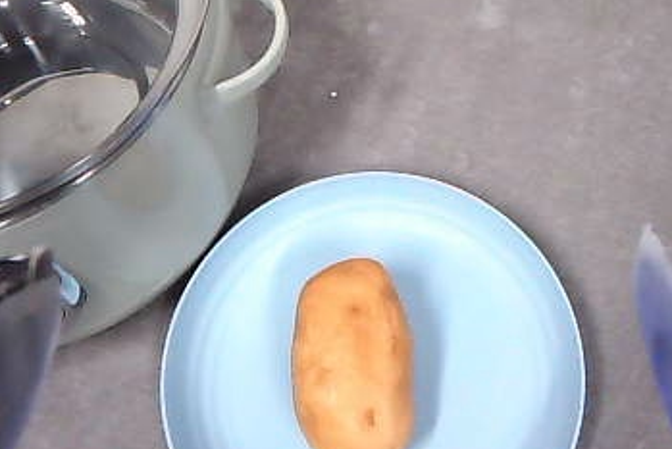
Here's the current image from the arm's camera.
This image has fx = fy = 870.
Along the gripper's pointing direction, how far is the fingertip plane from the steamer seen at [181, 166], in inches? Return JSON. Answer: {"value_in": 9.8}
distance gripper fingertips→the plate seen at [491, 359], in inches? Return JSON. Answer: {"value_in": 12.4}
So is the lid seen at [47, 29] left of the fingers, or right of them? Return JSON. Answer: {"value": "left"}
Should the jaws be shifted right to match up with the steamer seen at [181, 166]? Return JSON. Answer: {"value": false}
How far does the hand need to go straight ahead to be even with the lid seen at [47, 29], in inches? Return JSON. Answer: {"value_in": 15.0}
